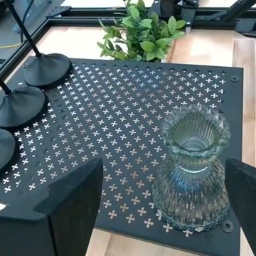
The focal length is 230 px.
Operator: Would a move to the left bring the gripper in line with the green holder seen at (191, 167)? (Y/N)
Robot: N
Operator: Compute the distance along the gripper's forward axis from the finger tips to the green holder seen at (191, 167).
Robot: 3.0 centimeters
